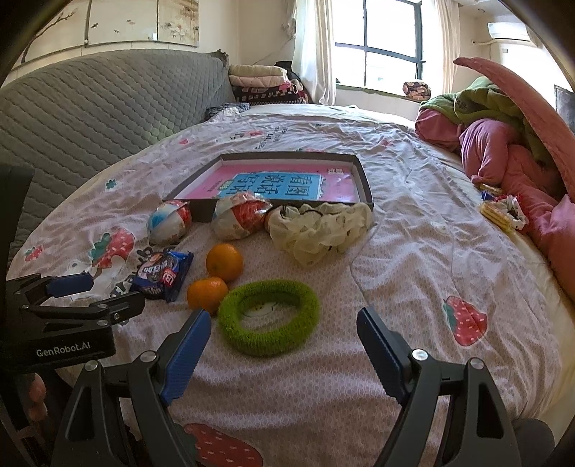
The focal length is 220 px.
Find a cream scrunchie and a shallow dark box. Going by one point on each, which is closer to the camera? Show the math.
Cream scrunchie: at (322, 223), depth ≈ 18.8 cm
Shallow dark box: at (365, 180), depth ≈ 31.6 cm
Comparison: 18.8 < 31.6
Answer: cream scrunchie
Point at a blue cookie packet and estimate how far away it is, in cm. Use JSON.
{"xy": [164, 275], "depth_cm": 20.0}
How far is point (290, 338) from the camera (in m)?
0.151
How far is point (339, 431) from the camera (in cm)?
10.9
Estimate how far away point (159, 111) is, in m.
0.806
